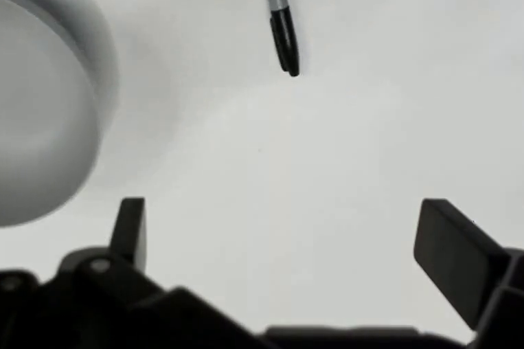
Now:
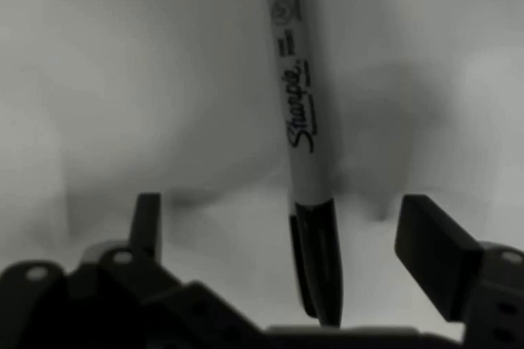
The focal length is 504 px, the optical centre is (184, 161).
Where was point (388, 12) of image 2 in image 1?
out of view
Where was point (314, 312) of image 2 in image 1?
[284, 70]
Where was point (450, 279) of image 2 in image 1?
on the gripper
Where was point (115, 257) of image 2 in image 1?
on the gripper
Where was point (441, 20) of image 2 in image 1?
out of view
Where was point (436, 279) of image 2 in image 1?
on the gripper
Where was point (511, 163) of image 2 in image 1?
out of view
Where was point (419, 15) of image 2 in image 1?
out of view
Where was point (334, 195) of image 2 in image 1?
[290, 6]
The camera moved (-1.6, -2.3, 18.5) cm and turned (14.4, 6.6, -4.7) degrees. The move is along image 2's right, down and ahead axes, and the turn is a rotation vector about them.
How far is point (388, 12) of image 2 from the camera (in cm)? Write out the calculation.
Match in image 1: out of view, so can't triangulate
Estimated depth ~ 15.6 cm
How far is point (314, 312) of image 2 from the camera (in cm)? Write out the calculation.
Match in image 1: (284, 70)
Lens distortion: small
Corrected for the turn = (284, 70) rotated by (-14.4, -6.6, 4.7) degrees = (225, 204)
Parallax in y = 204 - 312 = -108 px
Pixels from centre = 204 - 161 = 43 px
Depth = (focal length * move down - pixels from centre * move ahead) / parallax = (504 * (-2.3) - 43 * 18.5) / (-108) = (-1159.2 - 795.5) / (-108) = -1954.7 / (-108) = 18.1 cm
